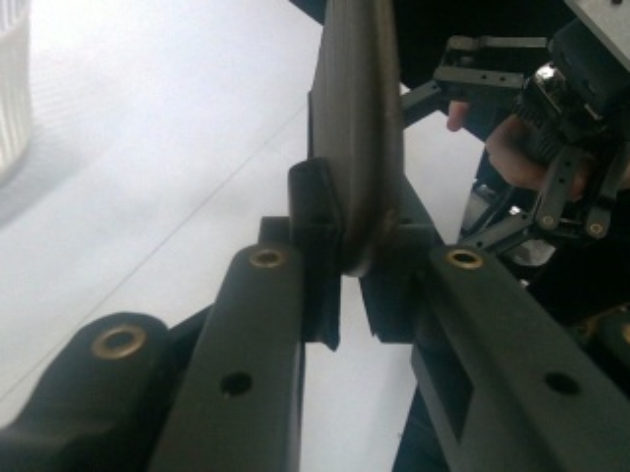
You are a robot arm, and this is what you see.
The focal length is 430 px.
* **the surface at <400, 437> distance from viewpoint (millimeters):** 277
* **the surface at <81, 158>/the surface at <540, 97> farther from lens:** surface at <81, 158>
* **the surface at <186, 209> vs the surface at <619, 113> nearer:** surface at <619, 113>
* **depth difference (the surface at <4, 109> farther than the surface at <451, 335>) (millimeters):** 152
